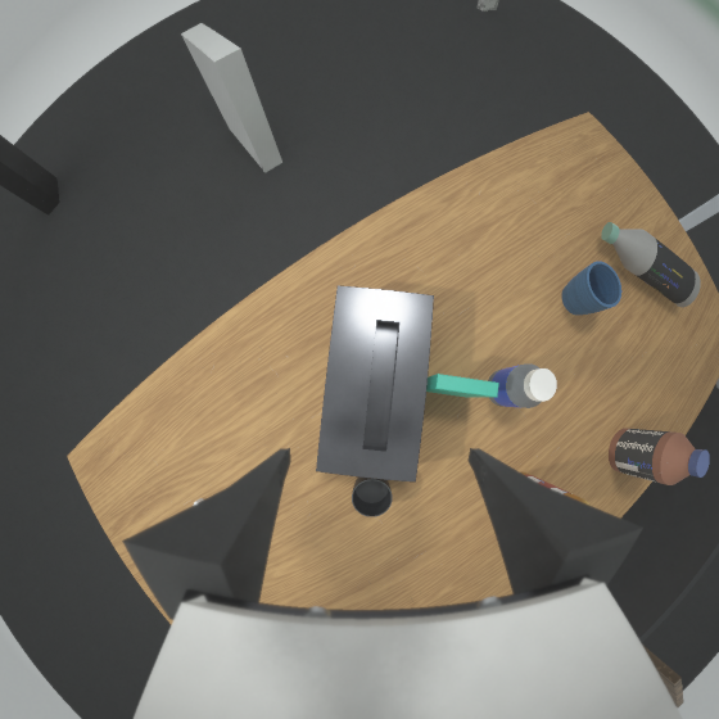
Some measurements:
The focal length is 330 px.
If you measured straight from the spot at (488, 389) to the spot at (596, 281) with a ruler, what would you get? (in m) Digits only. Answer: 0.242
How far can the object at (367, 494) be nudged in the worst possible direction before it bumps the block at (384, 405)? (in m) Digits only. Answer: 0.008
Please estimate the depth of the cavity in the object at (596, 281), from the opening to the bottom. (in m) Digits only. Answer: 0.064
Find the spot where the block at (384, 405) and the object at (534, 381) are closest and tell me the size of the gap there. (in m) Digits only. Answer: 0.085
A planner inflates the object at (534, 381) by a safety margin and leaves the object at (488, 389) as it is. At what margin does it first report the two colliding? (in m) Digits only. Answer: 0.023
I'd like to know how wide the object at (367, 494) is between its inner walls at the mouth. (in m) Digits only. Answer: 0.039
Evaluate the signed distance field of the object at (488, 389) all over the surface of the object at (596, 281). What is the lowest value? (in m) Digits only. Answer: 0.169
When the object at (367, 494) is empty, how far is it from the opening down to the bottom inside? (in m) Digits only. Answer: 0.041
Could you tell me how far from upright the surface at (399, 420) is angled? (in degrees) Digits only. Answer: 90
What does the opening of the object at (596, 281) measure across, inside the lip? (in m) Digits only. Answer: 0.050
